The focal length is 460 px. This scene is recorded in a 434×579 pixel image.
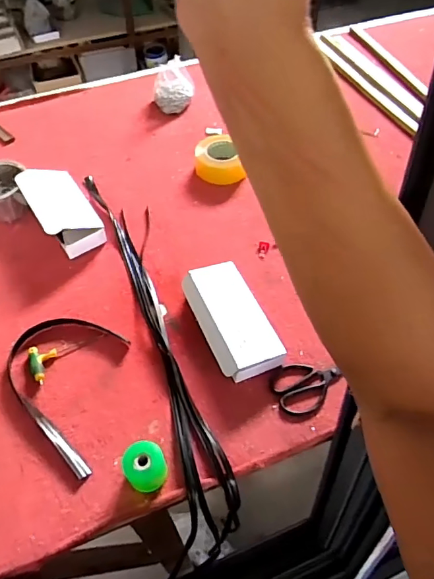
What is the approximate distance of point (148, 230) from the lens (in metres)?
1.031

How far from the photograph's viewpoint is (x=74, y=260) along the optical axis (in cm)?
98.2

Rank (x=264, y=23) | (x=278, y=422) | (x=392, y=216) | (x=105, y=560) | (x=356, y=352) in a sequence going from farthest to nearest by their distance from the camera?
(x=105, y=560) → (x=278, y=422) → (x=356, y=352) → (x=392, y=216) → (x=264, y=23)

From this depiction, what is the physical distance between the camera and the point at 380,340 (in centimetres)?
26.8

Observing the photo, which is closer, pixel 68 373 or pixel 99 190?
pixel 68 373

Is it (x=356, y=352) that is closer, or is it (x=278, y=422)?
(x=356, y=352)

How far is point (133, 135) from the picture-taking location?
123.2 cm

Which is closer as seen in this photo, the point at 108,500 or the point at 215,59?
the point at 215,59

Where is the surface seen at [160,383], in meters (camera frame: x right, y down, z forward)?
(-0.097, 0.161, 0.796)

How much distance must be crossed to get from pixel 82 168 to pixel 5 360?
0.571m

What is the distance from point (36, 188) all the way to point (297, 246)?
89.0cm

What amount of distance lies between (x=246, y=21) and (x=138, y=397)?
0.682 m

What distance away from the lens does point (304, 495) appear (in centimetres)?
132.4

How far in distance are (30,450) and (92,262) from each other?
39.7cm

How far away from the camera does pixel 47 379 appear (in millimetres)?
797

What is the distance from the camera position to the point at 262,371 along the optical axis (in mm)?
779

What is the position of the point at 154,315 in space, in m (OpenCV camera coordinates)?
(-0.118, 0.049, 0.867)

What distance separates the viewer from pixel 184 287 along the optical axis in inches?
34.69

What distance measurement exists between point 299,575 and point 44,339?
78.8 centimetres

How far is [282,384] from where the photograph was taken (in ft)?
2.553

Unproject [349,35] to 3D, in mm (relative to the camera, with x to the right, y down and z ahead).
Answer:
(449, -858, 1573)

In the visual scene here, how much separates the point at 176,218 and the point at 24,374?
1.526 ft

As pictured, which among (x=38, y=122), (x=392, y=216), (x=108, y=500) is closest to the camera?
(x=392, y=216)
